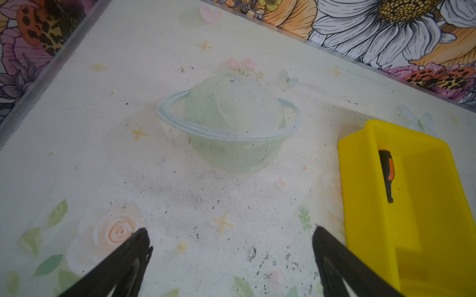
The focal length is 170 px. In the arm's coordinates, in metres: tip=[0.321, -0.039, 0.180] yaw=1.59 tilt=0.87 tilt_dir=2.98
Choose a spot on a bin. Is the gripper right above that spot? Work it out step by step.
Bin: pixel (361, 192)
Going straight down, the gripper lands at: (206, 225)
Gap right in the picture ~ 0.244 m
Gap up in the picture ~ 0.042 m
Picture right, in the arm's axes = (cos(yaw), sin(yaw)) = (cos(1.59), sin(1.59)) = (-0.019, 1.000)
Picture up, in the arm's axes = (-sin(yaw), cos(yaw)) = (-1.000, -0.019)
Move = gap right * picture right + gap up * picture up = 0.244 * (-0.019, 1.000) + 0.042 * (-1.000, -0.019) = (-0.047, 0.243) m
Goal = tip + move = (0.321, -0.039) + (-0.047, 0.243) = (0.274, 0.204) m
Distance to move = sqrt((-0.047)**2 + 0.243**2) = 0.248 m
Lined up (within 0.02 m)? 0.248 >= 0.02, so no
